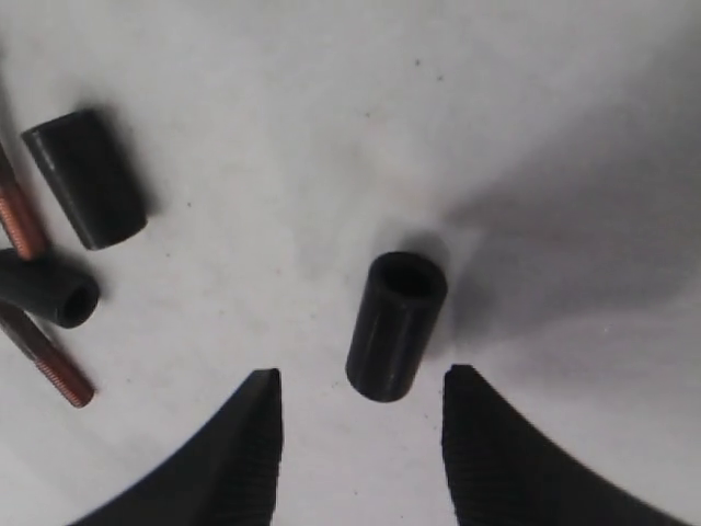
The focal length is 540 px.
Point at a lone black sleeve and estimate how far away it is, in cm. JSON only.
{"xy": [397, 327], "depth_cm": 11.9}
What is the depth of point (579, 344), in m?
0.120
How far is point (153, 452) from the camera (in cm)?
22.7
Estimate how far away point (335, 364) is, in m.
0.156
